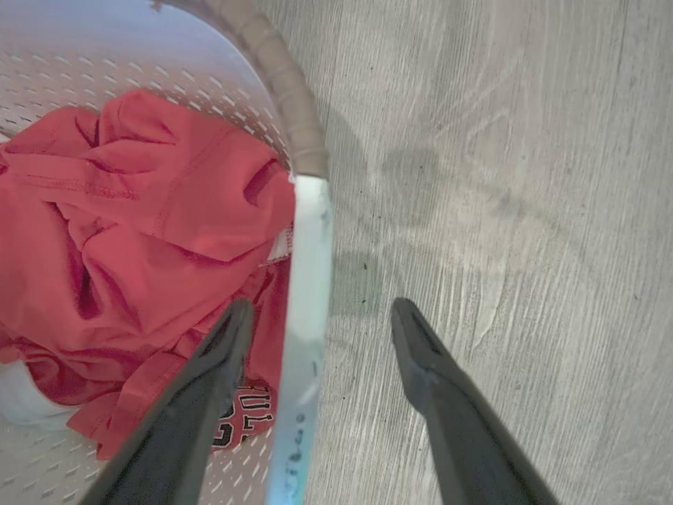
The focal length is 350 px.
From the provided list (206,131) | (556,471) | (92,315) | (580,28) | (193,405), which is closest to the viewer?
(193,405)

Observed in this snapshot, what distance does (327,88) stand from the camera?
0.781ft

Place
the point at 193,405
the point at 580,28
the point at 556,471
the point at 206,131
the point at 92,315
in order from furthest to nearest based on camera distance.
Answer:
the point at 556,471 → the point at 580,28 → the point at 92,315 → the point at 206,131 → the point at 193,405

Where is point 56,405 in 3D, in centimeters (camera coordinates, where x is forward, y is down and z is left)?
(19.7, 9.4, 17.2)

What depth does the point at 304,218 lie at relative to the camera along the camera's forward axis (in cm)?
8.9

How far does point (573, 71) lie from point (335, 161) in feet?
0.543

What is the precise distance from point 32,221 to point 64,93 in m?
0.075

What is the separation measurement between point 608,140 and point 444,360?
0.234m

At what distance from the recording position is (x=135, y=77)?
154 mm

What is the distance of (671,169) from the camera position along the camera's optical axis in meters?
0.228

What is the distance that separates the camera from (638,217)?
23.2 cm

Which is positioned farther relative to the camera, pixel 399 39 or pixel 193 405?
pixel 399 39

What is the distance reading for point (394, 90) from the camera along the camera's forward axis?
0.236 meters

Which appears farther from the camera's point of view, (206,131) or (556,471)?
(556,471)

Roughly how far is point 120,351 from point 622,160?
34.4cm

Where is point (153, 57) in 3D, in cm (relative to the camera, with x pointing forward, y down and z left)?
(13.6, -8.1, 7.5)

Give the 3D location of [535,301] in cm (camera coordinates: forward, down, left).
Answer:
(24.1, 3.3, -13.5)

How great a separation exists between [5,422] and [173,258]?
0.538ft

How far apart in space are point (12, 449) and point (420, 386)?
0.246m

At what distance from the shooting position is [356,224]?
245 mm

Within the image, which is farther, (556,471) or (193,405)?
(556,471)

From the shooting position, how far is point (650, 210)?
0.231m

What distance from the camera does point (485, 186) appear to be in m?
0.237
